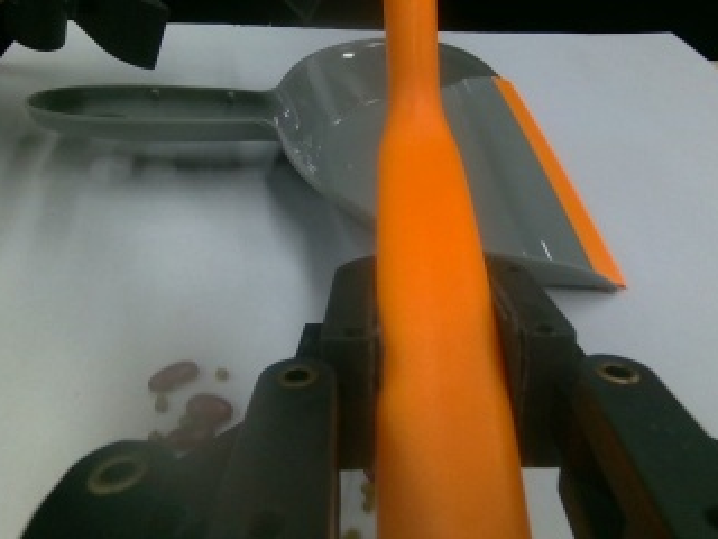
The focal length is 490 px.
> which is deeper point (463, 479) or point (1, 477)
Reply in plain English.
In this photo, of point (463, 479) and point (1, 477), the more distant one is point (1, 477).
> Pick the nearer of point (21, 425) and point (45, 115). Reply in plain English.
Out of point (21, 425) and point (45, 115), closest to the camera is point (21, 425).
> Camera-to-point (23, 385) range (centimetres)? Reply in plain English.
The camera sees point (23, 385) at a depth of 16.9 cm.
